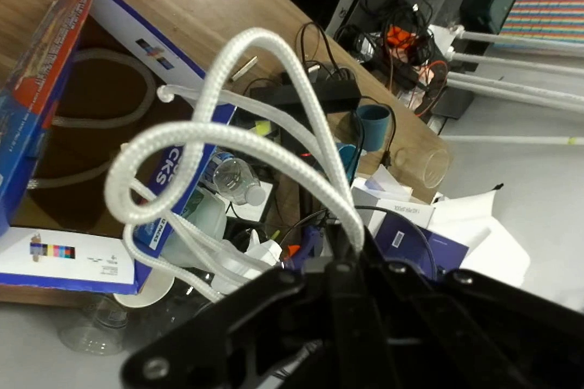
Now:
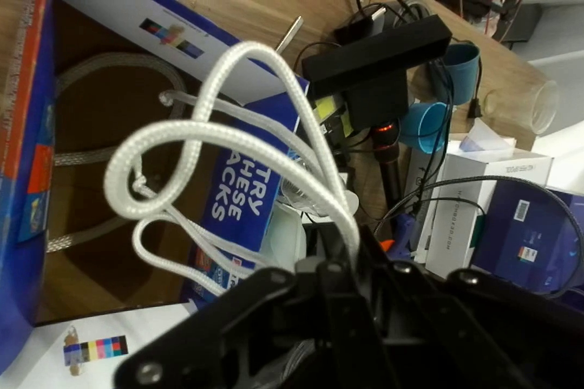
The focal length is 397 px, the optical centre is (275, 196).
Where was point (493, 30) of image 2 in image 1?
[419, 102]
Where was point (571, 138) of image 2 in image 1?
[476, 206]
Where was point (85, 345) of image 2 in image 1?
[45, 245]
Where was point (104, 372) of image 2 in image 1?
[56, 265]
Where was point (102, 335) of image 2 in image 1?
[58, 243]
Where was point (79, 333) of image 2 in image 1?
[42, 237]
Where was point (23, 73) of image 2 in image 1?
[60, 54]
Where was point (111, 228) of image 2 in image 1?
[72, 182]
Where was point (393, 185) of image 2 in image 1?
[306, 202]
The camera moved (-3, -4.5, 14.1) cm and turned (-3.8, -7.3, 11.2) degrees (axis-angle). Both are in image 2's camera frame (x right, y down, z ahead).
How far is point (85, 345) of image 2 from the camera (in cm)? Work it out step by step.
Match in image 1: (45, 245)
Lens distortion: small
Corrected for the turn = (45, 245) rotated by (3.8, 7.3, -11.2) degrees = (120, 252)
Shift in y = 252 − 345 = -93 px
Pixels from centre = 252 − 196 = 56 px
Depth = (focal length × move down − pixels from centre × move ahead) / shift = (397 × (-4.5) − 56 × 14.1) / (-93) = (-1786.5 − 789.6) / (-93) = -2576.1 / (-93) = 27.7 cm
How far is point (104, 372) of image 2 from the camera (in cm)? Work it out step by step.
Match in image 1: (56, 265)
Lens distortion: small
Corrected for the turn = (56, 265) rotated by (3.8, 7.3, -11.2) degrees = (133, 269)
Shift in y = 269 − 372 = -103 px
Pixels from centre = 269 − 196 = 73 px
Depth = (focal length × move down − pixels from centre × move ahead) / shift = (397 × (-4.5) − 73 × 14.1) / (-103) = (-1786.5 − 1029.3) / (-103) = -2815.8 / (-103) = 27.3 cm
